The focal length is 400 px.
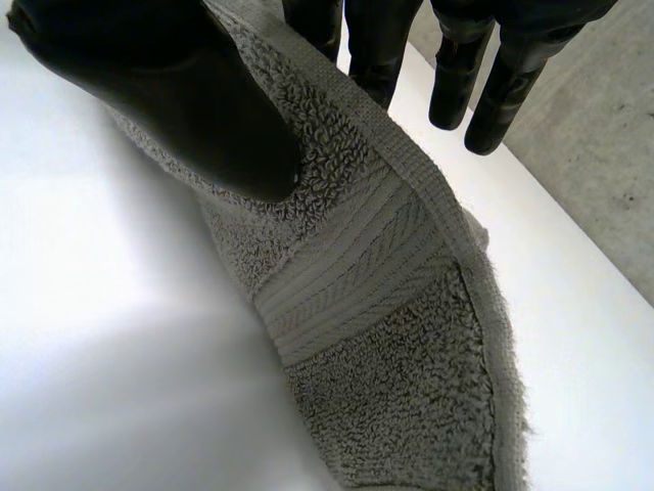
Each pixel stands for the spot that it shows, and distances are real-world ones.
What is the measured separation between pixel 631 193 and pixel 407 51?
47.4cm

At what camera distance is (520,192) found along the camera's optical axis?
622 mm

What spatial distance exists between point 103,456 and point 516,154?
721mm

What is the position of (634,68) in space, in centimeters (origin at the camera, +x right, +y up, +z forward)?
(44.5, 24.9, 57.1)

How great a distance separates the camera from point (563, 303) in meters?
0.491

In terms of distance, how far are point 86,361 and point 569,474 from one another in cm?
39.9

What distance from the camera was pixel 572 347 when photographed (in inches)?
17.63

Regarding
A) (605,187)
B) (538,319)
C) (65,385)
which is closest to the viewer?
(65,385)

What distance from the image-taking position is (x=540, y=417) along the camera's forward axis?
1.223 ft

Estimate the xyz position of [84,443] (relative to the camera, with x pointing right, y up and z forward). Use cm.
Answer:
(-14.1, -11.9, 23.5)

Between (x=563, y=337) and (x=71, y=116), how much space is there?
0.555 m

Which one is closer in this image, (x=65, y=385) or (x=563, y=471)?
(x=65, y=385)

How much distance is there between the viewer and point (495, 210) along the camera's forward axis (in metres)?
0.557

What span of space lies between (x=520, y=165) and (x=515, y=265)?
0.267 m

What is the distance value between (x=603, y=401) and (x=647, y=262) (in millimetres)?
276

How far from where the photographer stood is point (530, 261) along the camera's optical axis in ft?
1.697

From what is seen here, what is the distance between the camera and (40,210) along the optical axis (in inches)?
12.06

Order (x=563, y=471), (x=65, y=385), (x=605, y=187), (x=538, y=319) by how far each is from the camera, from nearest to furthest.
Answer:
(x=65, y=385) < (x=563, y=471) < (x=538, y=319) < (x=605, y=187)

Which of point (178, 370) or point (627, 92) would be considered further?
point (627, 92)

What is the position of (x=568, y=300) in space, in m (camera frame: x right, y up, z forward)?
(0.306, -0.072, 0.498)

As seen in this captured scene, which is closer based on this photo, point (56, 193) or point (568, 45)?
point (56, 193)

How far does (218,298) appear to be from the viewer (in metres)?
0.315

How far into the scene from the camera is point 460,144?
63.5 centimetres
